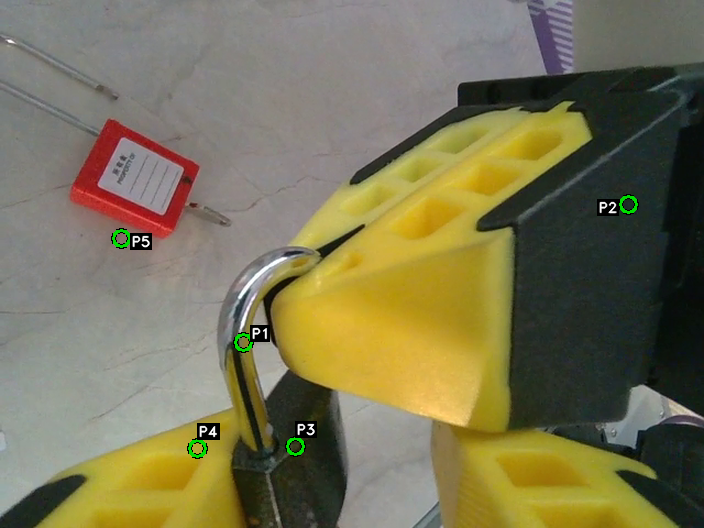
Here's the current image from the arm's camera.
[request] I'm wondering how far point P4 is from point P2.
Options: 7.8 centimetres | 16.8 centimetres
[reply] 7.8 centimetres
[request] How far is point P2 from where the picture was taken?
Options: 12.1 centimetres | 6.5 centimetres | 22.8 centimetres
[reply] 6.5 centimetres
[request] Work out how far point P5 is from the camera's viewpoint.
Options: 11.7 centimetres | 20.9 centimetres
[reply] 20.9 centimetres
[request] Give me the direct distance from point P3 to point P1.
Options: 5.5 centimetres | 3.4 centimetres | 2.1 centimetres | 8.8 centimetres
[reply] 2.1 centimetres
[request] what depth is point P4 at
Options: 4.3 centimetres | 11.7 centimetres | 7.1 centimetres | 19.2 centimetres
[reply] 7.1 centimetres
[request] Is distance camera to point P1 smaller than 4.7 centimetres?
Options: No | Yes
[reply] No
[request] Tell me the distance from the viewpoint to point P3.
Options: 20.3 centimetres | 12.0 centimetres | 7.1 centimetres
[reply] 7.1 centimetres
